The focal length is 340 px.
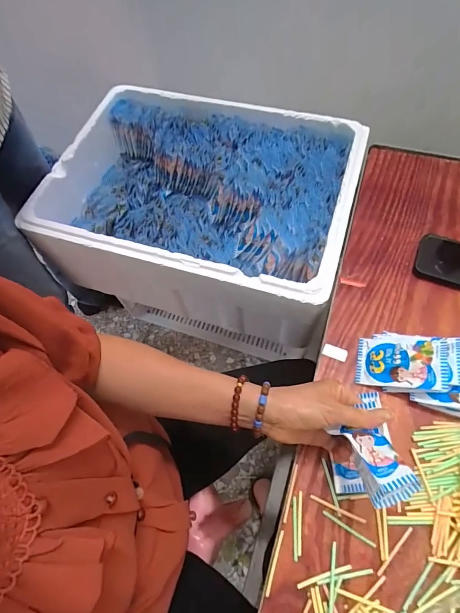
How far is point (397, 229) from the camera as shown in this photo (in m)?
0.56

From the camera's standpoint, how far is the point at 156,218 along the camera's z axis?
753 millimetres

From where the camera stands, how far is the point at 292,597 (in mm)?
355

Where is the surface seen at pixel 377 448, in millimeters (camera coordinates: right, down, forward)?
(137, 132, 313)

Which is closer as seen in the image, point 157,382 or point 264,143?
point 157,382

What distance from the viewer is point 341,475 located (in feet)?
1.28

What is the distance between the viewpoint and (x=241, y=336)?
1.16 meters

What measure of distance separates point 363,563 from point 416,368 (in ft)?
0.74

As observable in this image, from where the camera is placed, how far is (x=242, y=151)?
696 millimetres

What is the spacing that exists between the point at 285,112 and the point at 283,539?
741 mm

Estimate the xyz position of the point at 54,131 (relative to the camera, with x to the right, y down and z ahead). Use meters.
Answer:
(-0.421, -0.418, 0.806)

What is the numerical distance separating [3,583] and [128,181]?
762 millimetres

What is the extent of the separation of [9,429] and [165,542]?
282 mm

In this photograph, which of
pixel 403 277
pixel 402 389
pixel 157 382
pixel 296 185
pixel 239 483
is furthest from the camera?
pixel 239 483

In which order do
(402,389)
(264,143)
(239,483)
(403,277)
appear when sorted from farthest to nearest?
(239,483)
(264,143)
(403,277)
(402,389)

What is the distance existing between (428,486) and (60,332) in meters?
0.43

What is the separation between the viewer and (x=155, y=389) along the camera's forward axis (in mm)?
376

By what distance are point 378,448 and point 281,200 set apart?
0.46 m

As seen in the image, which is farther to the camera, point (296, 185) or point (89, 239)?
point (296, 185)

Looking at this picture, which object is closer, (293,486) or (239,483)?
(293,486)

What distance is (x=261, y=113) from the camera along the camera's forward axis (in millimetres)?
710

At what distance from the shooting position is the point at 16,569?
0.621 ft

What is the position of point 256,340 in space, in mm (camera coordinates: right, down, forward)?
(89, 115, 1144)
